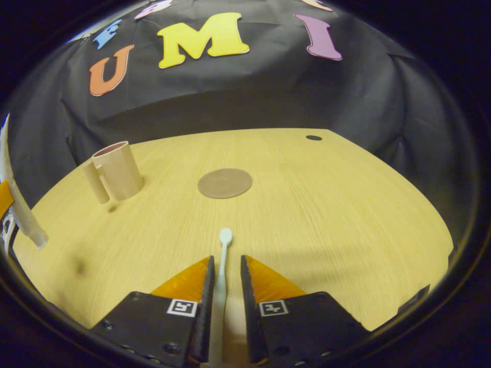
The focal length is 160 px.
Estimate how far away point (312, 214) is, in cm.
17.9
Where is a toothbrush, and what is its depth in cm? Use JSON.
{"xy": [225, 234], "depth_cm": 16.2}
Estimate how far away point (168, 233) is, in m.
0.175
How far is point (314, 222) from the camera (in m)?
0.168
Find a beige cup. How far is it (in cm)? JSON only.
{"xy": [111, 171], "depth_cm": 20.0}
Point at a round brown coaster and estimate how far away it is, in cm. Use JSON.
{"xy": [225, 183], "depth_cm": 26.0}
